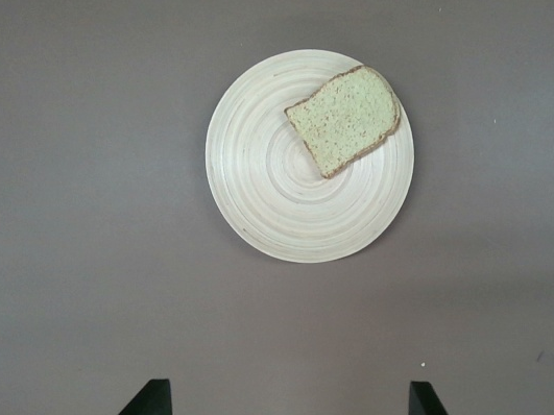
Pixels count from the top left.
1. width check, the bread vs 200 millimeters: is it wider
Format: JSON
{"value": false}
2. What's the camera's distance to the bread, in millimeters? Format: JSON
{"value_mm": 571}
